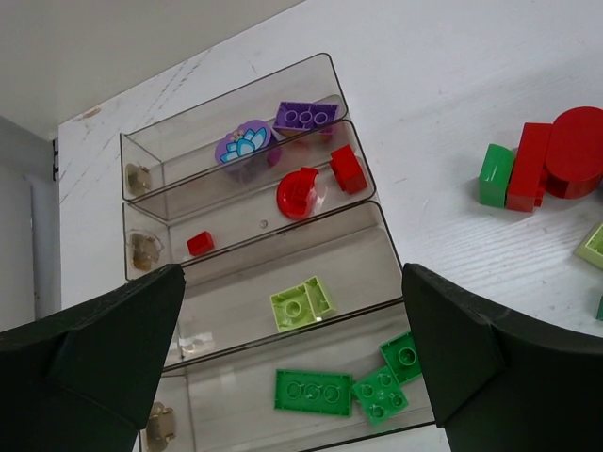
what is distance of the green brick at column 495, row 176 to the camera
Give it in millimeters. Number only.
275
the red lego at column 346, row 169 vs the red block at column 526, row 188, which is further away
red lego
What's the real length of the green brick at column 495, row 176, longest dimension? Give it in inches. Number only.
2.0
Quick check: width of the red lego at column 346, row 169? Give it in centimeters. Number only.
2.2
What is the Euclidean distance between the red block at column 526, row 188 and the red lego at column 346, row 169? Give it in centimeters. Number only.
14.0
